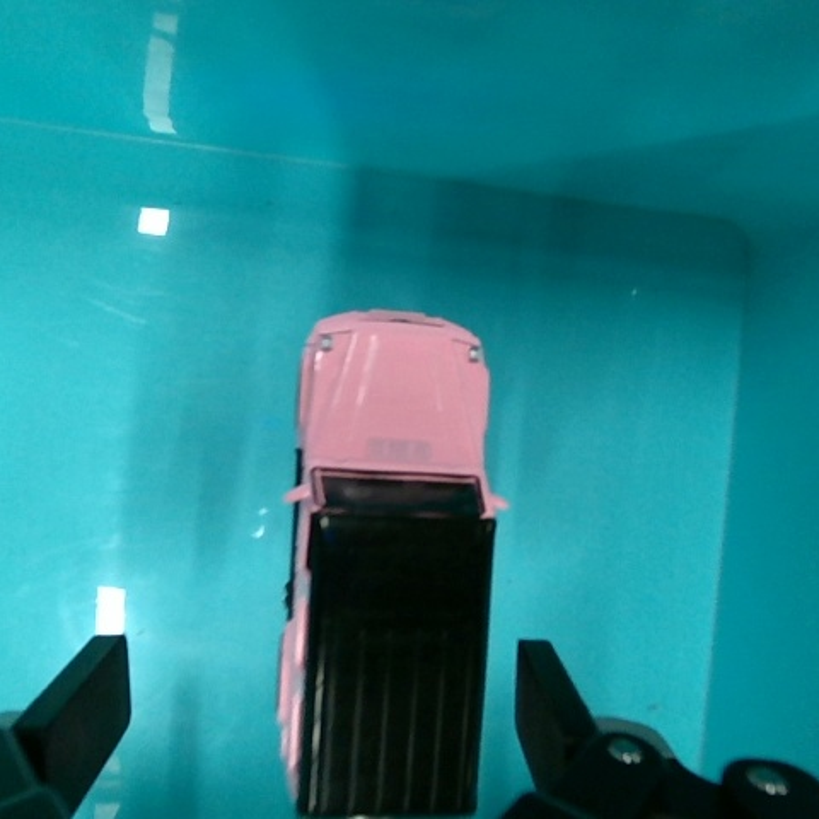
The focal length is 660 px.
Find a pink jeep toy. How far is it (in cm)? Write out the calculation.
Position in the image: (381, 683)
Opposite edges: (293, 559), (490, 568)
Size in pixels = sqrt((490 - 293)^2 + (568 - 559)^2) = 197 px
True size: about 4.6 cm
Distance from the camera = focal length * true size / size in pixels = 660 * 4.6 / 197 = 15.4 cm
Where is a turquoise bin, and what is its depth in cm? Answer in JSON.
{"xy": [101, 212], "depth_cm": 19.7}
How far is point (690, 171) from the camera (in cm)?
19.1
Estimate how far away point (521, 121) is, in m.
0.171
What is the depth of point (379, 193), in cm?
20.6
